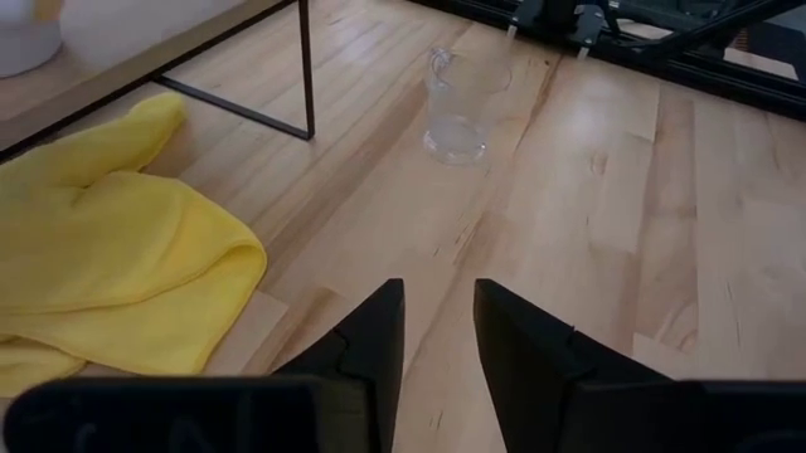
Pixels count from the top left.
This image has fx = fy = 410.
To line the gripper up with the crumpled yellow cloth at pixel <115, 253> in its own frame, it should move 20.4 centimetres to the left and 5.0 centimetres down.
